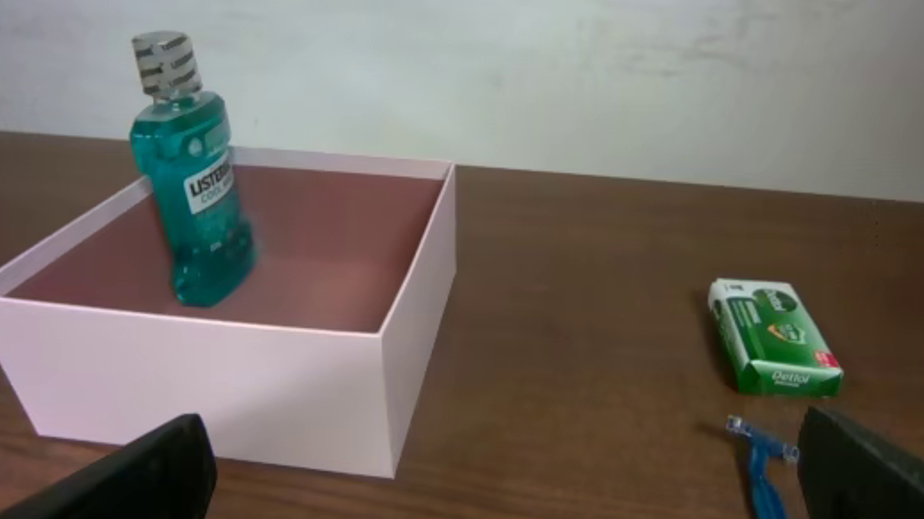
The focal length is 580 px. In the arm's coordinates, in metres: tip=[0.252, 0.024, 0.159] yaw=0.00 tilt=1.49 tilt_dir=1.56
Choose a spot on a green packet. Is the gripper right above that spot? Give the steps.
Green packet: pixel (775, 337)
Spot straight below the gripper: below the picture
Error right in the picture ≈ 0.177 m
Error up in the picture ≈ 0.210 m
Picture right, in the arm's axes = (cos(yaw), sin(yaw)) = (cos(0.00), sin(0.00)) = (1.000, 0.000)
Picture up, in the arm's axes = (-sin(yaw), cos(yaw)) = (0.000, 1.000)
Move = error right × picture right + error up × picture up = 0.177 × (1.000, 0.000) + 0.210 × (0.000, 1.000) = (0.177, 0.210) m
Goal = tip + move = (0.252, 0.024) + (0.177, 0.210) = (0.429, 0.234) m
Length of the move = √(0.177² + 0.210²) = 0.275 m
Lined up (within 0.02 m)? 0.275 ≥ 0.02, so no
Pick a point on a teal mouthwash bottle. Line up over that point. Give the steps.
Teal mouthwash bottle: pixel (193, 184)
Spot straight below the gripper: below the picture
Error right in the picture ≈ -0.181 m
Error up in the picture ≈ 0.257 m
Picture right, in the arm's axes = (cos(yaw), sin(yaw)) = (cos(0.00), sin(0.00)) = (1.000, 0.000)
Picture up, in the arm's axes = (-sin(yaw), cos(yaw)) = (0.000, 1.000)
Move = error right × picture right + error up × picture up = -0.181 × (1.000, 0.000) + 0.257 × (0.000, 1.000) = (-0.181, 0.257) m
Goal = tip + move = (0.252, 0.024) + (-0.181, 0.257) = (0.071, 0.281) m
Length of the move = √((-0.181)² + 0.257²) = 0.314 m
Lined up before the move (within 0.02 m)? 0.314 ≥ 0.02, so no
